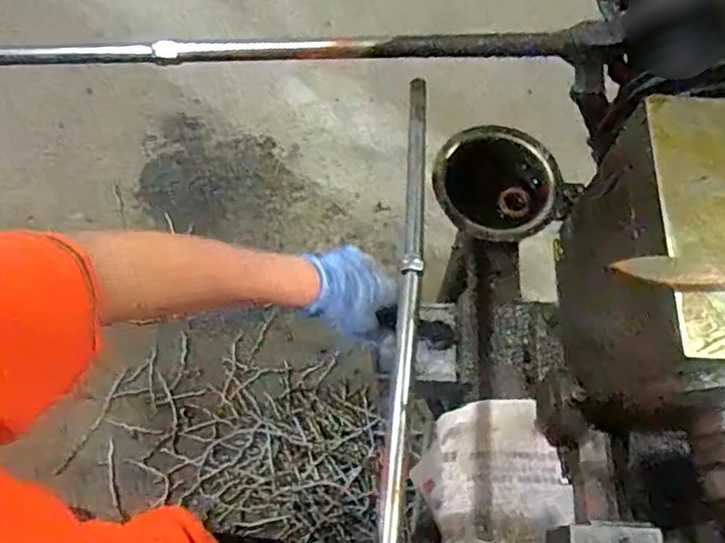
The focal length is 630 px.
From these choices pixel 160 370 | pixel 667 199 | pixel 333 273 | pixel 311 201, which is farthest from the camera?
pixel 311 201

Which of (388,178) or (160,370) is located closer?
(160,370)

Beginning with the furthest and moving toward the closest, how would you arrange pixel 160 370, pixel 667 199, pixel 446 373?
pixel 160 370
pixel 446 373
pixel 667 199

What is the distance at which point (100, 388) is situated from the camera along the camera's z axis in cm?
132.0

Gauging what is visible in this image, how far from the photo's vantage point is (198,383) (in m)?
1.337

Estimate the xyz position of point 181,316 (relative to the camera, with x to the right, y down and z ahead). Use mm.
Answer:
(-385, 97, 1355)

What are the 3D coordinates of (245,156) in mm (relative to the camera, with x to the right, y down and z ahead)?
(-295, -291, 1598)

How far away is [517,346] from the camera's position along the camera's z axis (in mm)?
643

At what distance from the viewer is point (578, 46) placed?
1.679 feet

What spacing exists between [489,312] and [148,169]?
3.817 feet

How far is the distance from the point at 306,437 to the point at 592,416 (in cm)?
88.9

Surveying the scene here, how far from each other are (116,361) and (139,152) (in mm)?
538

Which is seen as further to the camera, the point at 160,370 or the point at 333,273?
the point at 160,370

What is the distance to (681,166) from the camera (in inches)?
14.19

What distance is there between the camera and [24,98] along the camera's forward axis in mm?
1506

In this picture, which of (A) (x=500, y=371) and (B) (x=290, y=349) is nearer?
(A) (x=500, y=371)

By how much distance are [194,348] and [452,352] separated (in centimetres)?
82.3

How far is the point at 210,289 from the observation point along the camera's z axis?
0.518m

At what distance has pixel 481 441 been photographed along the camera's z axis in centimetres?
59.5

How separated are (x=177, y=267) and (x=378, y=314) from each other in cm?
20.8

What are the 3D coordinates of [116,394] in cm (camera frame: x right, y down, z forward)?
(-50.6, 25.4, 131.9)

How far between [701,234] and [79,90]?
5.087ft

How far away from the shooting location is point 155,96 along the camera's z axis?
1.572 m
